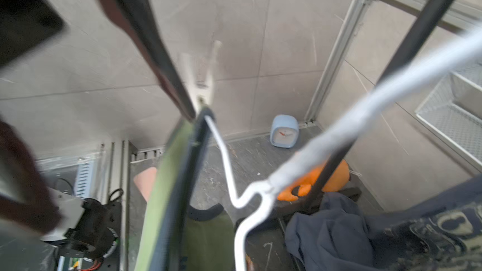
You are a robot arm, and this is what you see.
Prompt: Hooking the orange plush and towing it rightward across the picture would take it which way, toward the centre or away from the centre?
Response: Away from the centre.

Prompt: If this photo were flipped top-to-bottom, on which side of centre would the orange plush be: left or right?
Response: Right.

